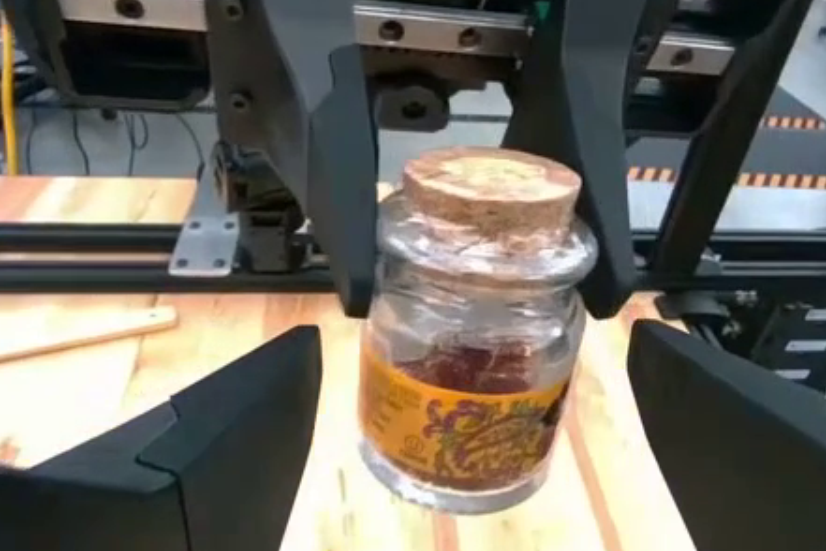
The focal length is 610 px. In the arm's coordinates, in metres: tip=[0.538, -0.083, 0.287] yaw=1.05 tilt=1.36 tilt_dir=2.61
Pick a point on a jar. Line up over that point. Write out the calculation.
Jar: at (472, 364)
Spot straight below the gripper: (480, 354)
Error right in the image ≈ -0.002 m
Error up in the image ≈ -0.010 m
Image right, in the arm's axes = (cos(yaw), sin(yaw)) = (cos(1.05), sin(1.05)) = (0.498, 0.867)
Image up, in the arm's axes = (-sin(yaw), cos(yaw)) = (-0.867, 0.498)
Move = error right · image right + error up · image up = -0.002 · (0.498, 0.867) + (-0.010) · (-0.867, 0.498) = (0.008, -0.007) m
Goal = tip + move = (0.538, -0.083) + (0.008, -0.007) = (0.546, -0.090) m
Length of the move = √(0.008² + (-0.007)²) = 0.011 m
Already lined up (within 0.02 m)? 0.011 < 0.02, so yes
